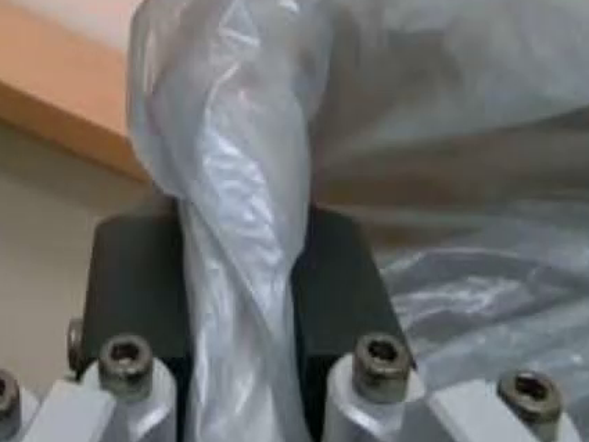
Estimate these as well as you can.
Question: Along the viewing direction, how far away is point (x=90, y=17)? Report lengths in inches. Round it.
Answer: 24 in, roughly.

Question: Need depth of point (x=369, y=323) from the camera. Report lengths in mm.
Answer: Estimated at 115 mm.

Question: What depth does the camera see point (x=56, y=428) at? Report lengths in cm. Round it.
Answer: 8 cm from the camera.

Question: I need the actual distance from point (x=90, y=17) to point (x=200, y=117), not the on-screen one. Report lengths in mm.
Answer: My estimate is 529 mm.

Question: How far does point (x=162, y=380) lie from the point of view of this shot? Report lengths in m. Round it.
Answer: About 0.10 m from the camera.

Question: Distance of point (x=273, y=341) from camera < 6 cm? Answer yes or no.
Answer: no

